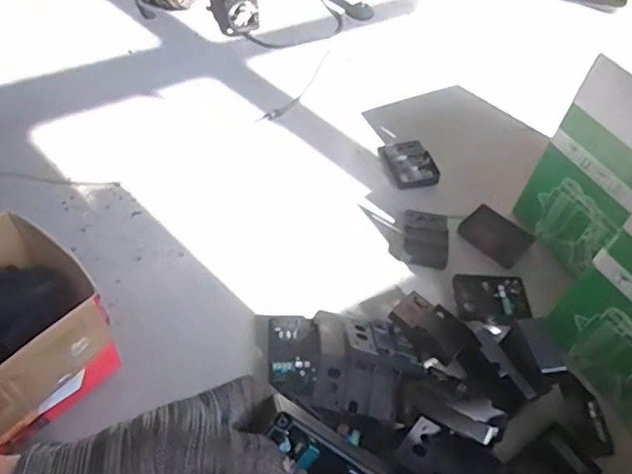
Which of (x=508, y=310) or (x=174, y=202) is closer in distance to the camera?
(x=508, y=310)

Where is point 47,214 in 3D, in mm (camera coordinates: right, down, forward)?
(-514, -43, 1036)

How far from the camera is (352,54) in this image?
1.420m

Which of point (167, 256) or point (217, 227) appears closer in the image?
point (167, 256)

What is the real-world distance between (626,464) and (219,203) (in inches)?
35.86

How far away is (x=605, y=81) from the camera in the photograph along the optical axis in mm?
859

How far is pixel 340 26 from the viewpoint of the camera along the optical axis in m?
1.475

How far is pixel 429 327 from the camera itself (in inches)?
36.97

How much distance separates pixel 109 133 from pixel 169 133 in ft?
0.424

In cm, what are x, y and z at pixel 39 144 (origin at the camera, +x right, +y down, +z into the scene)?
(-59.9, -20.0, 116.6)

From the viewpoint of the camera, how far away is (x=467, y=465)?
2.555ft

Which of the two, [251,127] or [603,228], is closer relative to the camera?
[603,228]

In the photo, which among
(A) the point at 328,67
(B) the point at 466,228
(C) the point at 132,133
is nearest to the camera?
(B) the point at 466,228

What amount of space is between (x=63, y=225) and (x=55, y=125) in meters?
0.285

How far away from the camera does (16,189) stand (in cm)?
106.7

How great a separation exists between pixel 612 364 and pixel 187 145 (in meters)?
0.927

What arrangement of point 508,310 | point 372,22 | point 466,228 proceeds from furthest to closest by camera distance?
point 372,22 > point 466,228 > point 508,310

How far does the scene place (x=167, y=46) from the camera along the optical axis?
1.389m

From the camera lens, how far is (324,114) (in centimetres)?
126.8

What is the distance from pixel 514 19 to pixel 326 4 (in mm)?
559

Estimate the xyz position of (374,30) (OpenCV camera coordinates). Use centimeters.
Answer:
(15.9, -56.2, 150.1)

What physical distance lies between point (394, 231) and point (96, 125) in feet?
2.259

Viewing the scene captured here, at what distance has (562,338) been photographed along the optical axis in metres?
0.920
